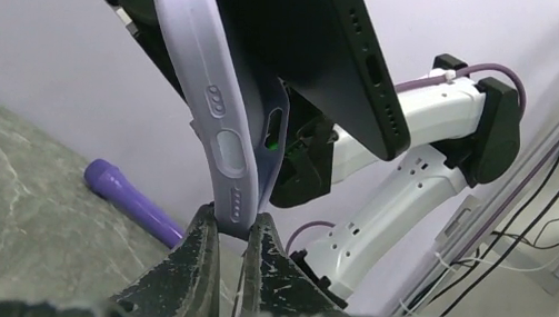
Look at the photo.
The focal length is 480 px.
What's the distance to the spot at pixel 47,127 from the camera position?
about 819mm
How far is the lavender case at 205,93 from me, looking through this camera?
about 110mm
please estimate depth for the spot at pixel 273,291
about 84mm
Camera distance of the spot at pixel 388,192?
about 533mm
